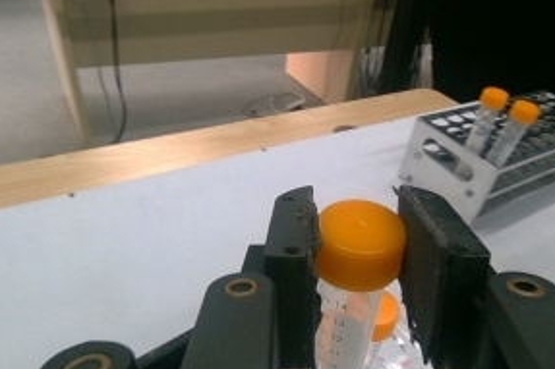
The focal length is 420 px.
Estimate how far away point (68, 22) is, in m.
1.281
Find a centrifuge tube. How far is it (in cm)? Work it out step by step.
Position in the image: (525, 113)
Edges: (495, 166), (529, 104)
Size in the image = √((529 − 495)² + (166 − 104)²) = 71 px
Actual size ≈ 6.1 cm
Distance from the camera = focal length × actual size / size in the image = 420 × 6.1 / 71 = 36.1 cm
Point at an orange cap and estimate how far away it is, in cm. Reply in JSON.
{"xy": [360, 254], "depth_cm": 9.7}
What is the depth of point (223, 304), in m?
0.069
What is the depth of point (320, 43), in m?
1.738
